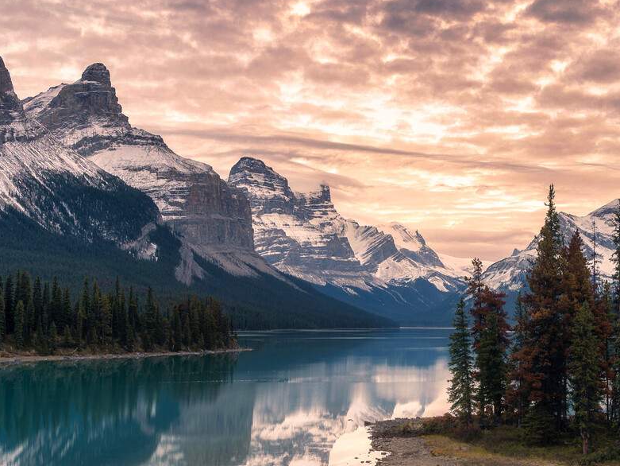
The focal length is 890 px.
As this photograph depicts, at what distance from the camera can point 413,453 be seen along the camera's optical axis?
7106 centimetres

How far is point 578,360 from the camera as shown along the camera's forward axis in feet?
205

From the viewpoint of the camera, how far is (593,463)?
61168 millimetres

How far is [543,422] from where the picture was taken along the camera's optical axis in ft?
224

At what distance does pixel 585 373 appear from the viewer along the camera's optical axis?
62.0 m

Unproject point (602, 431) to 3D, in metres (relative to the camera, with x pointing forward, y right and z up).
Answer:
(66.49, 22.92, -15.59)

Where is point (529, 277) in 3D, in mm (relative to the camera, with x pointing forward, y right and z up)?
(70738, 17870, -3606)

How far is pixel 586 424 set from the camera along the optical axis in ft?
212

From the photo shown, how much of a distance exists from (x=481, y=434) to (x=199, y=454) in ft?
79.7

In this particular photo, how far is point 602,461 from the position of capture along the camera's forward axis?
61.2 meters

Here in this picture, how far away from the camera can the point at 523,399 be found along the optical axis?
73.8 m

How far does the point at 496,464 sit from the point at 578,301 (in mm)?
13876

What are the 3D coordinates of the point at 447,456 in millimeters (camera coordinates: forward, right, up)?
(68058, 10722, -17578)

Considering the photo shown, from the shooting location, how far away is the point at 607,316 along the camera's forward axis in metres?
67.7
